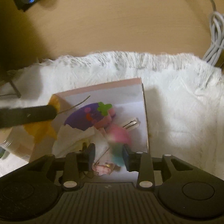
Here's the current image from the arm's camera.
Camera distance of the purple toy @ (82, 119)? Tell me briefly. It's roughly 249 millimetres from the lens.
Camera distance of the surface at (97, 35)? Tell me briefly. It's roughly 263 millimetres from the lens.
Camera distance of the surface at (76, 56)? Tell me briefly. It's roughly 323 millimetres from the lens.
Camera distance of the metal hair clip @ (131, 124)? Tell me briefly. It's roughly 251 millimetres from the lens.
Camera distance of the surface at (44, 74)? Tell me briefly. It's roughly 323 millimetres from the lens.
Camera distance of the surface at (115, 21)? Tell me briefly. It's roughly 225 millimetres from the lens.
